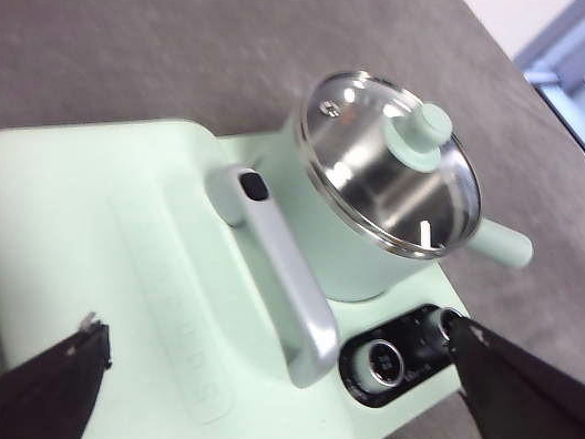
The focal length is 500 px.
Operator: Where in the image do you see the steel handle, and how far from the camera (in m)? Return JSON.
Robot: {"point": [278, 269], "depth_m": 0.287}
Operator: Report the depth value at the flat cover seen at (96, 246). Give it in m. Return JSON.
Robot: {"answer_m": 0.279}
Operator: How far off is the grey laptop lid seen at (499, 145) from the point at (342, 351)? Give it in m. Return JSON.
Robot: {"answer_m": null}
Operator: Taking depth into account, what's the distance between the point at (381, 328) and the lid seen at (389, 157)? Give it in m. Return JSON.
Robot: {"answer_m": 0.135}
